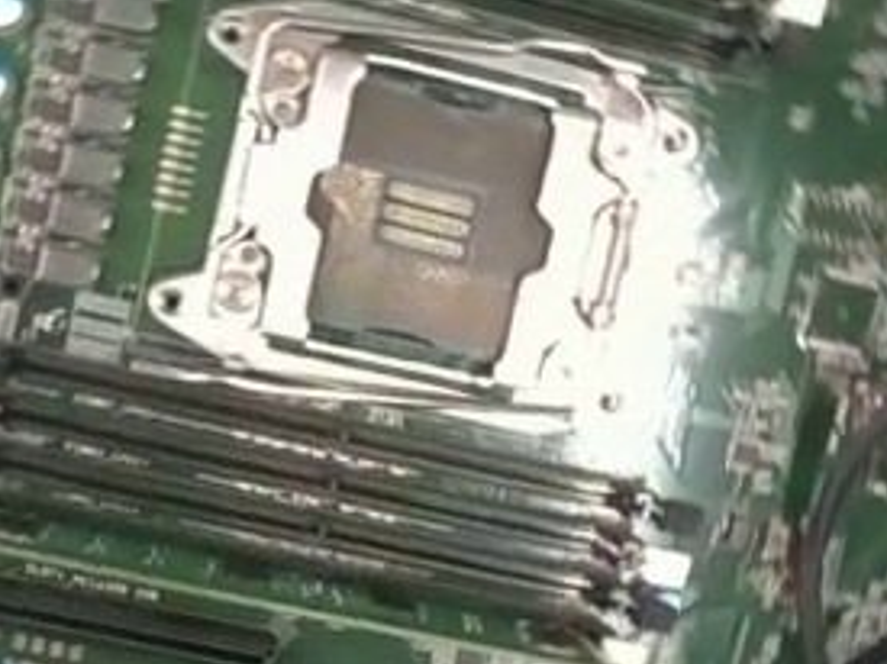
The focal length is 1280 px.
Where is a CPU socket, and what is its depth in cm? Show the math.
Pixel: (430, 230)
Opposite edges: (395, 396), (459, 34)
Apparent span = √((459 - 395)² + (396 - 34)²) = 368 px
True span ≈ 7.4 cm
Distance from the camera = focal length · true span / apparent span = 1280 · 7.4 / 368 = 25.7 cm
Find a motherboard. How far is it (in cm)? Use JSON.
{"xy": [317, 214], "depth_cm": 25.6}
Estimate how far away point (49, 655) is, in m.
0.264
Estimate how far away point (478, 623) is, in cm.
26.8
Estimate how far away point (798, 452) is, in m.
0.271
